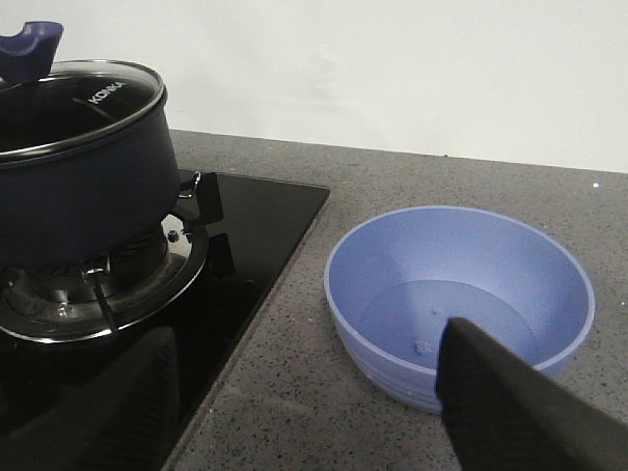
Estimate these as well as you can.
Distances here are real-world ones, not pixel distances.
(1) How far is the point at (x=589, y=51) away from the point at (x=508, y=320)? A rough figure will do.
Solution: Approximately 30 centimetres.
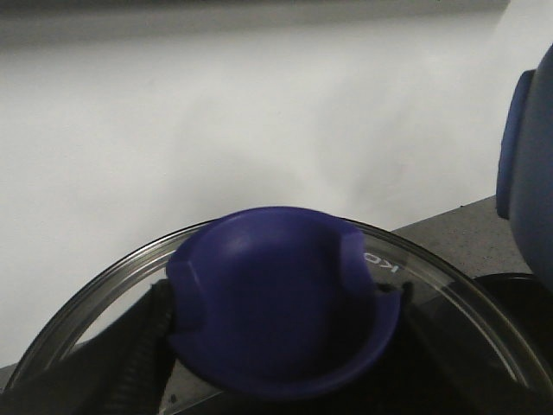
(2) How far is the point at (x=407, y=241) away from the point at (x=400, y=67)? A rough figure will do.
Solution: Approximately 27 centimetres.
